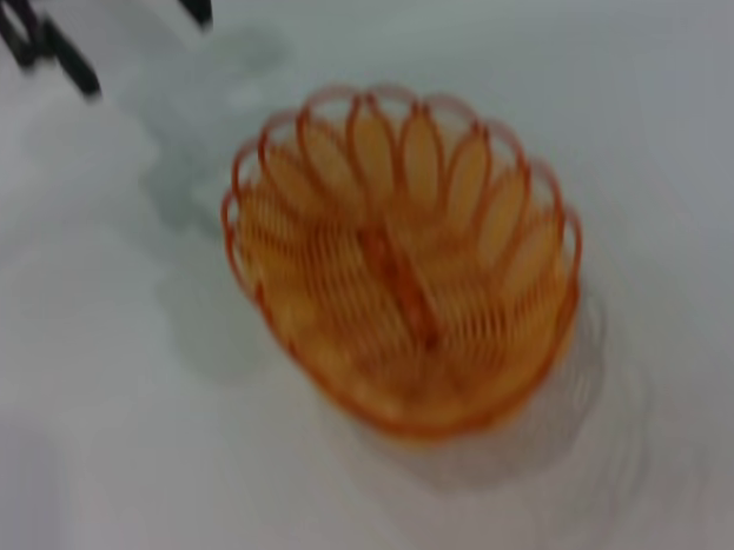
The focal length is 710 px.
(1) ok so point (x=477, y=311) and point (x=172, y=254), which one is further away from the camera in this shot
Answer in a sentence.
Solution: Point (x=172, y=254) lies farther out.
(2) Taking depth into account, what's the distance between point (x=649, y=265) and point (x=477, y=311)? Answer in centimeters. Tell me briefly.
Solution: Approximately 9.3 cm.
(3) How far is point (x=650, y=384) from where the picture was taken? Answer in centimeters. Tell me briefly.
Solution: 30.2 cm.
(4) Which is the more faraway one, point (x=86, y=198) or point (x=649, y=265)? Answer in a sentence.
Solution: Point (x=86, y=198) is more distant.
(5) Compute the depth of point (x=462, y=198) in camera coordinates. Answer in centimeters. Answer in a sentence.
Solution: I'd say 33.9 cm.
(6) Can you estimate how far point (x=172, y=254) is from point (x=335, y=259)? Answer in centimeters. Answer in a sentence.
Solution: It comes to 9.5 cm.
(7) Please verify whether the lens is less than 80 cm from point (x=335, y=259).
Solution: Yes.
